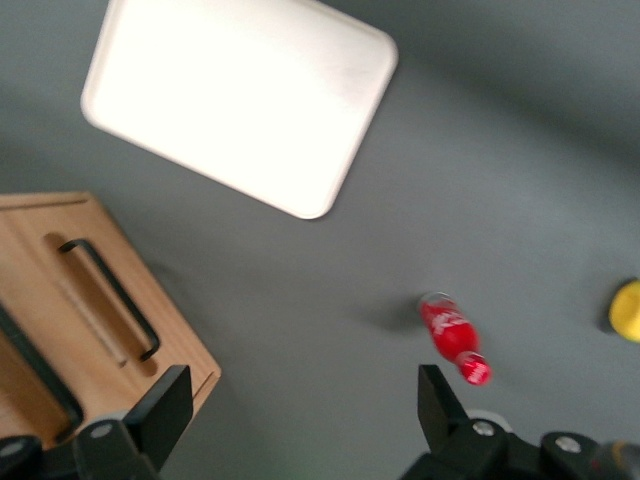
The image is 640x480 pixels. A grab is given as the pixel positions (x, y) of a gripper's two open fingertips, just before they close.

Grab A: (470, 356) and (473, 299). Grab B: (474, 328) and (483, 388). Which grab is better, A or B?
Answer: B

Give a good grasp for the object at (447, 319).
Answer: [[435, 365], [499, 348]]

